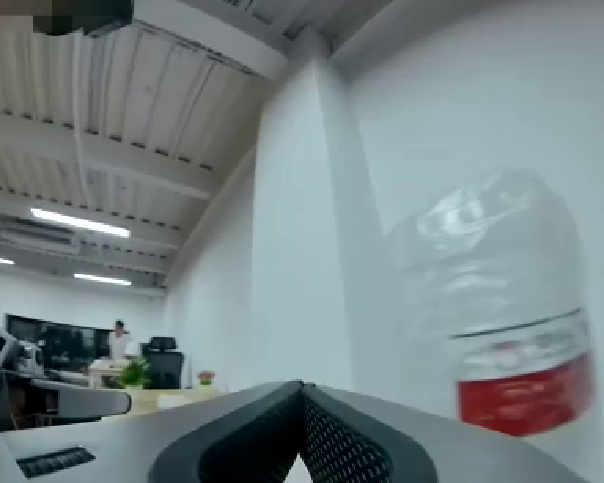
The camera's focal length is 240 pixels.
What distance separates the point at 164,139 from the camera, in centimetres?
298.1 centimetres
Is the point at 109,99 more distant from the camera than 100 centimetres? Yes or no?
Yes
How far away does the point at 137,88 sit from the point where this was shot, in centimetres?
225.5 centimetres
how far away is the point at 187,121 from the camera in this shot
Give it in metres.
2.800 metres
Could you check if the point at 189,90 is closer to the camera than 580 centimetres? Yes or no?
Yes
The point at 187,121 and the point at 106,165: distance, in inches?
50.2 inches
